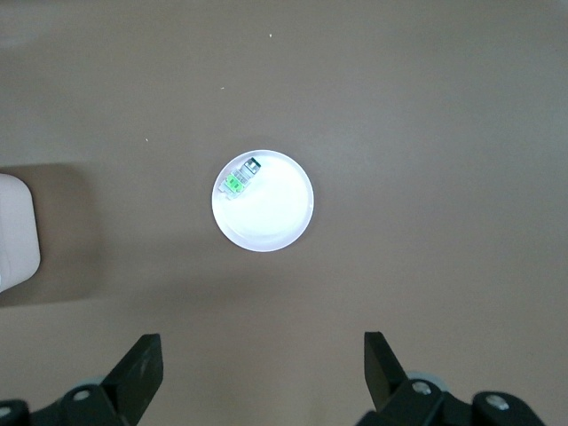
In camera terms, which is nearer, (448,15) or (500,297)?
(448,15)

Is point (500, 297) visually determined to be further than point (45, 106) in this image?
Yes

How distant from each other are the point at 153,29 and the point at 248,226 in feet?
1.29

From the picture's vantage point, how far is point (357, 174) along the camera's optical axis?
2.100 ft

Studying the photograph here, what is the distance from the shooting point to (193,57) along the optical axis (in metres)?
0.62

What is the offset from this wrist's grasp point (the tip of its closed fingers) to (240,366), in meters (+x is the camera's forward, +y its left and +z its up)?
(0.497, 0.076, -0.235)

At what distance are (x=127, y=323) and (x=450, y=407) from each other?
668mm

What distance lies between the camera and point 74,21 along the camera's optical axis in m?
0.61

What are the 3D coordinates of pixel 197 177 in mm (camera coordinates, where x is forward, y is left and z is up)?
(633, 163, 67)

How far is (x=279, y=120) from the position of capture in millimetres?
629

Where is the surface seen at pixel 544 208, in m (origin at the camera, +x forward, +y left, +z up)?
(0.653, -0.496, 0.012)

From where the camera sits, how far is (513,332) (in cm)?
66.9

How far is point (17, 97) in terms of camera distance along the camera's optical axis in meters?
0.61

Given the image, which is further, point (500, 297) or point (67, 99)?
point (500, 297)

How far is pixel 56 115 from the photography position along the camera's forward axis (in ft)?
2.03

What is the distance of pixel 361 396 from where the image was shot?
0.67m

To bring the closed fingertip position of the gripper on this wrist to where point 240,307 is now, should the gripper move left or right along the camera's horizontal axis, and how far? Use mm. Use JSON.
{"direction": "left", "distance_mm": 77}

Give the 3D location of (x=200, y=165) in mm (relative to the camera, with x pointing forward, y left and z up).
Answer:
(632, 158, 90)

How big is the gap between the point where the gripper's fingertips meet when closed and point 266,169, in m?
0.49

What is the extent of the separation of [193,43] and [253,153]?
8.93 inches

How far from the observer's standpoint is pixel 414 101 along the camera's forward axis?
2.077ft

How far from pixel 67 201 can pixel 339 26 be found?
594 millimetres

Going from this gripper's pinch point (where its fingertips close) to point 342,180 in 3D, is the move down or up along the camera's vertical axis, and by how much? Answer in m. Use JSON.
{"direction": "up", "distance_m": 0.123}

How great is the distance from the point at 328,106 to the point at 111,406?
1.975 ft

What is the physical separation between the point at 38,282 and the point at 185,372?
0.32 metres
